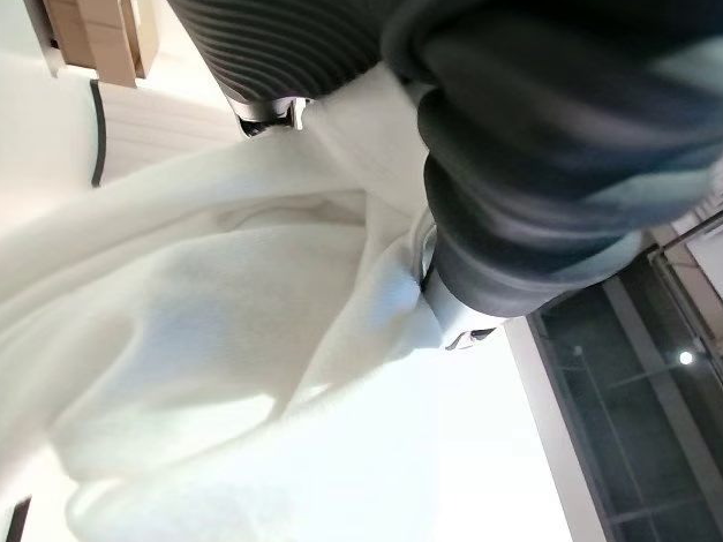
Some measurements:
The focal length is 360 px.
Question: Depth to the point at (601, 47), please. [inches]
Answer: 3.9

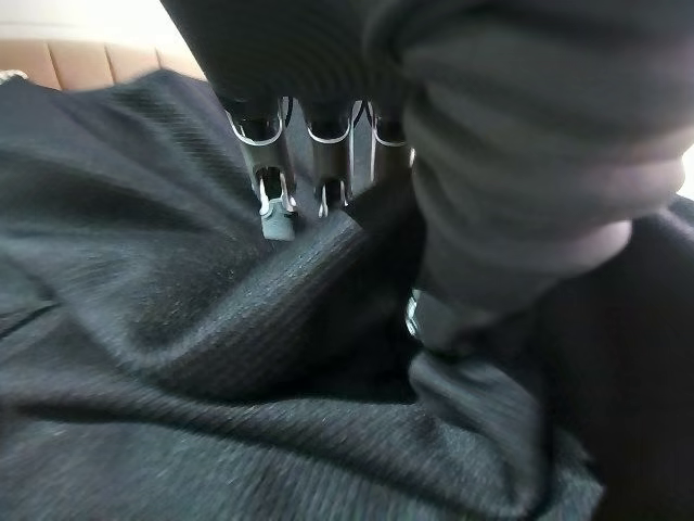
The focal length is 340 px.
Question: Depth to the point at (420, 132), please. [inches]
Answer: 2.5

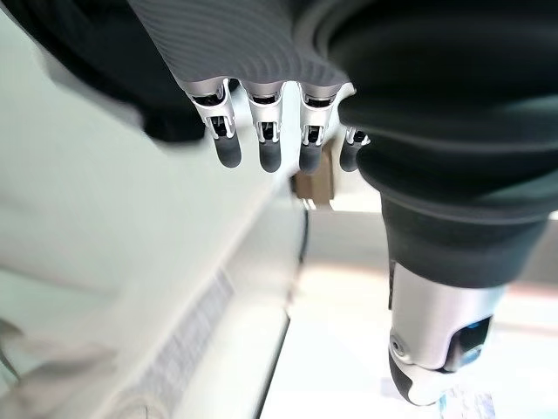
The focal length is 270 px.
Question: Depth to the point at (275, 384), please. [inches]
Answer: 75.4

